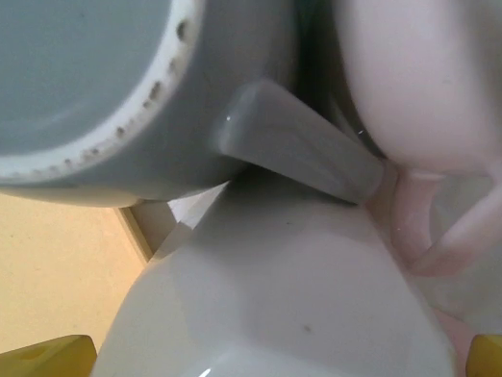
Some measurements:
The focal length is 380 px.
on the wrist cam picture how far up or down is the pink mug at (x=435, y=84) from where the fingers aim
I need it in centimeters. 6.5 up
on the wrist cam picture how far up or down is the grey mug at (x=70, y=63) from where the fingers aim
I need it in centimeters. 6.9 up
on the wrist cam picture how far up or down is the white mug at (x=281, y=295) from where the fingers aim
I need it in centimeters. 3.6 up
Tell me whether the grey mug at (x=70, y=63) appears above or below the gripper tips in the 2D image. above
